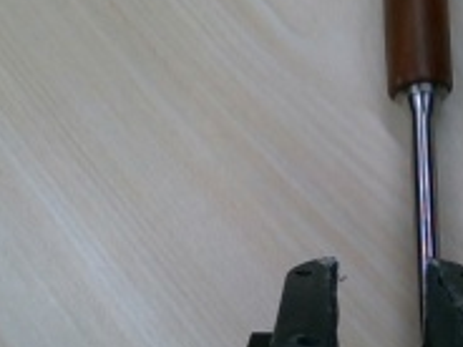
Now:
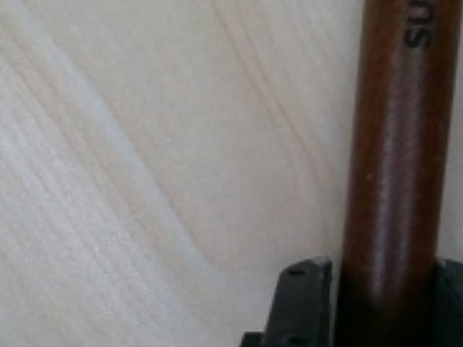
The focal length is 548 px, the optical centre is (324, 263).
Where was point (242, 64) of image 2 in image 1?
out of view
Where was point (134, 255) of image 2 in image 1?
[240, 34]
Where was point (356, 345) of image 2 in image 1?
[400, 44]
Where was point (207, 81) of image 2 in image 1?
out of view
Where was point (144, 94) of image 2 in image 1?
out of view
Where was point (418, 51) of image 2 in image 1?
out of view
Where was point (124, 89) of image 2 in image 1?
out of view
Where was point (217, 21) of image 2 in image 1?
out of view
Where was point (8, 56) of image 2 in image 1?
out of view
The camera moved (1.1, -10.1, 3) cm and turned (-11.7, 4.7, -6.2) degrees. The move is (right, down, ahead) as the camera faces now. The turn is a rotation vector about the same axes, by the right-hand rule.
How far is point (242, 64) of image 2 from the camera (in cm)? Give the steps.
In image 1: out of view, so can't triangulate
Estimated depth ≈ 10.9 cm
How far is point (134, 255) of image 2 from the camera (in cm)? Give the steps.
In image 1: (240, 34)
Lens distortion: small
Without the rotation = (240, 34) rotated by (11.7, -4.7, 6.2) degrees = (216, -129)
Shift in y = -129 − 255 = -384 px
Pixels from centre = -129 − 263 = -392 px
Depth = (focal length × move down − pixels from centre × move ahead) / shift = (548 × (-10.1) − (-392) × 3) / (-384) = (-5534.8 − (-1176)) / (-384) = -4358.8 / (-384) = 11.4 cm
